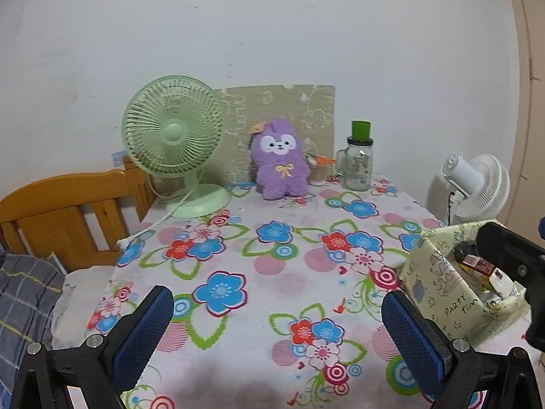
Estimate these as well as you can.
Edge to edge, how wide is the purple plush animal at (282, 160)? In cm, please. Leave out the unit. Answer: 13.3
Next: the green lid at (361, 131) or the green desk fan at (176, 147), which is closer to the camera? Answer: green desk fan
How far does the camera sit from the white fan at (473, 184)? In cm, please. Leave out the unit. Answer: 67.7
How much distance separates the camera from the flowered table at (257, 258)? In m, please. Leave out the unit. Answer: 0.433
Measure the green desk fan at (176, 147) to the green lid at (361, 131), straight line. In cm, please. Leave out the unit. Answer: 45.0
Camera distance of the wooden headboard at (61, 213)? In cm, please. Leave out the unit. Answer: 63.5
